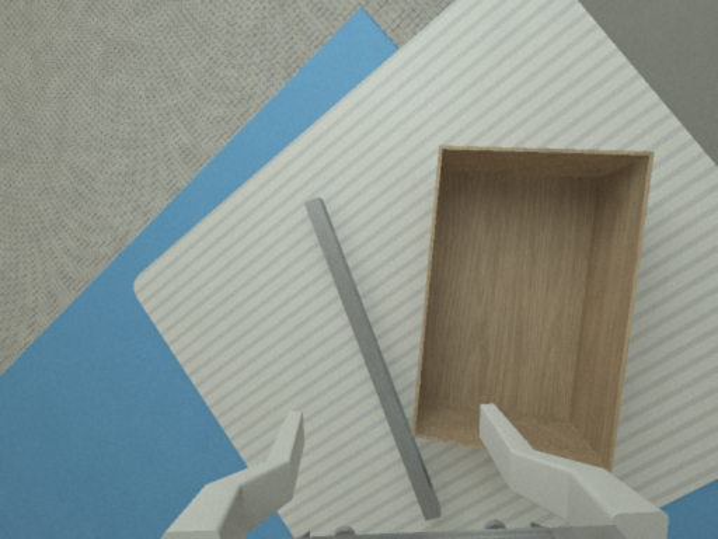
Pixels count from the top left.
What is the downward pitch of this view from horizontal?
78 degrees

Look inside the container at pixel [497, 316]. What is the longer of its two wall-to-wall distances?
18 cm

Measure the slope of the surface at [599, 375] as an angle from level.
90 degrees

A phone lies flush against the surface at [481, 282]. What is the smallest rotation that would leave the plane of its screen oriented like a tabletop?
0 degrees

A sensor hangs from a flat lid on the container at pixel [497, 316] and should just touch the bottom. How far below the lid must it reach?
6 cm

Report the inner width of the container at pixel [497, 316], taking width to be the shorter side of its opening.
11 cm

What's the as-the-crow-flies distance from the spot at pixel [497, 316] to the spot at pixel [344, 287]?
12 cm

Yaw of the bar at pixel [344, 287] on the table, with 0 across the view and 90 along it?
69 degrees

